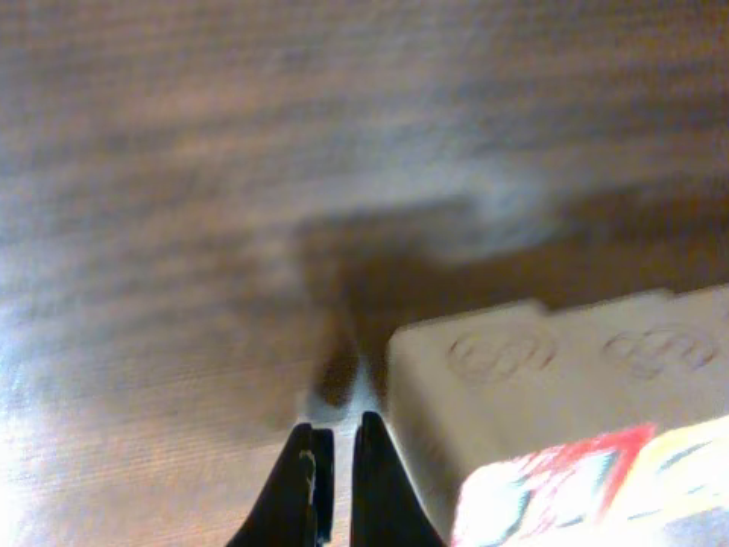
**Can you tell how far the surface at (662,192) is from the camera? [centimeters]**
Maybe 9.3 cm.

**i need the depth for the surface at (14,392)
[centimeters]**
Around 7.5 cm.

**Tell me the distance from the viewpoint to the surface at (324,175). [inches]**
Estimated at 2.8 in.

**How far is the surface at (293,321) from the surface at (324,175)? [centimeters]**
Close to 2.6 cm.

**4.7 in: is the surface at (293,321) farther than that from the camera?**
no

